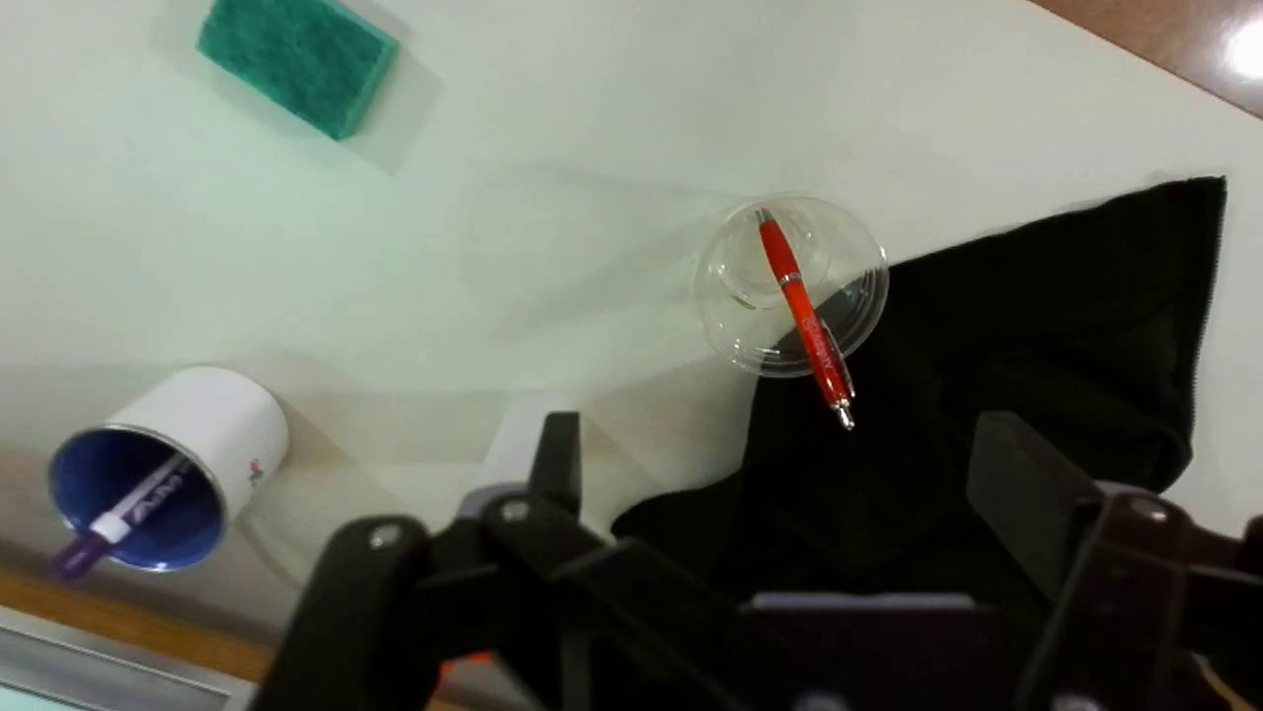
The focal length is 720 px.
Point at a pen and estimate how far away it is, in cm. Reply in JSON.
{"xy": [800, 306], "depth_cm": 39.0}
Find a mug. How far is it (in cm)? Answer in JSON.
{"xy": [230, 424], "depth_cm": 43.2}
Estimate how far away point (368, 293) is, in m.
0.442
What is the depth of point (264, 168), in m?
0.412
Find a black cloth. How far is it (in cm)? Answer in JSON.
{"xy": [1005, 342], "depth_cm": 42.5}
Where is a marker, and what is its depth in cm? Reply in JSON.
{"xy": [139, 513], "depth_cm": 39.8}
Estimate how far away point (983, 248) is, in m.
0.413
